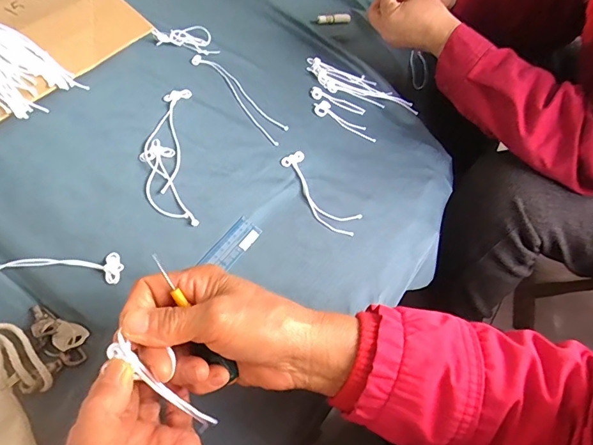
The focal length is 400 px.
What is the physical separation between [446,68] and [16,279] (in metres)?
0.539

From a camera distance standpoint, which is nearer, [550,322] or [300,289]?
[300,289]

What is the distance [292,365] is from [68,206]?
0.974ft

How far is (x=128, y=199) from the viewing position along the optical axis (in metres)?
0.422

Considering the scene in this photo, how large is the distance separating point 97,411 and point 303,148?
0.347 m

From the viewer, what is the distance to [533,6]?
67.0 cm

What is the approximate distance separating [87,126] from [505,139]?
501mm

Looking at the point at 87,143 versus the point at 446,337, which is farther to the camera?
the point at 87,143

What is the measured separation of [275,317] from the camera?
0.835 feet

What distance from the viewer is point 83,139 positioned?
1.524ft

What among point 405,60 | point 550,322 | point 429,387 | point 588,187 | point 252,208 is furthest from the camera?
point 550,322

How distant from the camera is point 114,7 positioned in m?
0.495

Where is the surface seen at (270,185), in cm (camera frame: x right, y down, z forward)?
(-2.9, -4.1, 45.4)

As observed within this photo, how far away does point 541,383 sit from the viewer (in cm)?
26.7

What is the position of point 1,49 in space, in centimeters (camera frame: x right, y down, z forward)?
(-30.8, -18.0, 42.1)

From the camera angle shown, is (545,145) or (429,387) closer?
(429,387)

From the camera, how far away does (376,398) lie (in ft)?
0.860

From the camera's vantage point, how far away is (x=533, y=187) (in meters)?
0.495

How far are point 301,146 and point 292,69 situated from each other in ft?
0.551

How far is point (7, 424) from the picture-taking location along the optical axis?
0.298 m

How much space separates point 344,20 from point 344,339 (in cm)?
59.9

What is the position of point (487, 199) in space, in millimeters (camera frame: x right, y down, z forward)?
(250, -30, 530)

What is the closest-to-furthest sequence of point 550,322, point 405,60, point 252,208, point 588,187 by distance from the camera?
1. point 252,208
2. point 588,187
3. point 405,60
4. point 550,322
